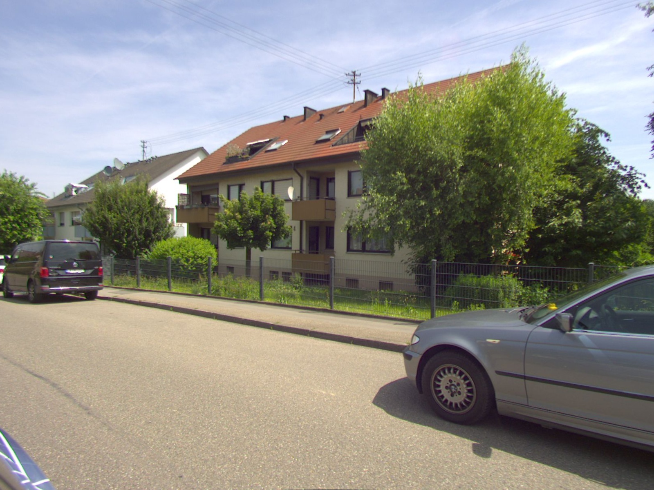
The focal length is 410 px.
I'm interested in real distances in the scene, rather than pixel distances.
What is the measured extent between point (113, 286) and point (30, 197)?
2999cm

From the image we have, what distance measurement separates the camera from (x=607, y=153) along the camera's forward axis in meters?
13.2

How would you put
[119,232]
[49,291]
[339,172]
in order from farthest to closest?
[119,232]
[339,172]
[49,291]

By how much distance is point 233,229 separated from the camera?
16.1m

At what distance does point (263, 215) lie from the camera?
1639 cm

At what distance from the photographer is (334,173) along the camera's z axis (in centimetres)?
2207

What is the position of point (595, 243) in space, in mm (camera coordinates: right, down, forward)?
(7267, -50, 10962)

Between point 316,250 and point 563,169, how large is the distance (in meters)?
13.2

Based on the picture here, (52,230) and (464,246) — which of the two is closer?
(464,246)

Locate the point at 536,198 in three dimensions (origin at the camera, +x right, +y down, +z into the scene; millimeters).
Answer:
(5372, -1169, 10407)

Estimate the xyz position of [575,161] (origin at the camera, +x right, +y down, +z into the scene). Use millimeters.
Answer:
(7933, -2606, 12919)

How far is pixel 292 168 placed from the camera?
2160 cm

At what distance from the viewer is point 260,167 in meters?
23.2

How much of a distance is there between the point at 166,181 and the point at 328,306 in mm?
28405

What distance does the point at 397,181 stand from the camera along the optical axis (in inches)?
477

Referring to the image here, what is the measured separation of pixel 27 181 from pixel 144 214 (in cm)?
2480

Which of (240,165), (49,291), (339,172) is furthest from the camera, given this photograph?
(240,165)

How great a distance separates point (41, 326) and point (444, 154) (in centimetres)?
1012

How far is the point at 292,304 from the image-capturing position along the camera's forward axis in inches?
417

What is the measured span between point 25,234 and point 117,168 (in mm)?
10231

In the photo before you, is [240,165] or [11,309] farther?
[240,165]

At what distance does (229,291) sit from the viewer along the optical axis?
12373mm

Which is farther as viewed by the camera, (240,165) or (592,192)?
(240,165)
